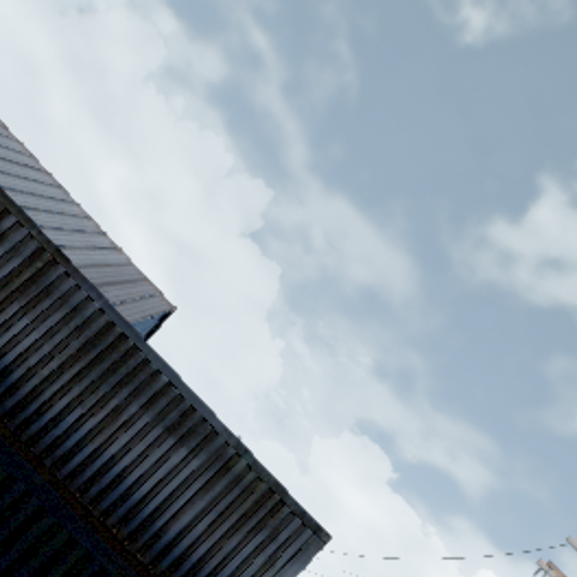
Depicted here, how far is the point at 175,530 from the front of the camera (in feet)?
38.3

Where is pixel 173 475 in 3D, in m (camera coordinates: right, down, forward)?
(-2.09, 3.37, 11.96)

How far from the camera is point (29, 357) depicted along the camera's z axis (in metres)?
11.8

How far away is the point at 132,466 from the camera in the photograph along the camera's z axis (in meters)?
11.8

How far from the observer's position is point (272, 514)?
12.3 m

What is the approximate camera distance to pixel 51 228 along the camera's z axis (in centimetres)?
4016

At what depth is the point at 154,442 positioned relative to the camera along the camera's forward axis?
1203 centimetres

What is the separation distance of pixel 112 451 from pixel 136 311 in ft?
99.3

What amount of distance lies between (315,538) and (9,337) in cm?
654

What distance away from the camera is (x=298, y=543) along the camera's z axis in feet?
40.2

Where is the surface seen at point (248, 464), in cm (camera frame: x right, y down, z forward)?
(-79, 326, 1240)

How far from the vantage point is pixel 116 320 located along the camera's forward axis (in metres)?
12.4

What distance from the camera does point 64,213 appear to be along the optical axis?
4488 centimetres

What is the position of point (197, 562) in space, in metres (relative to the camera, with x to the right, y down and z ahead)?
(-1.64, 4.88, 11.65)
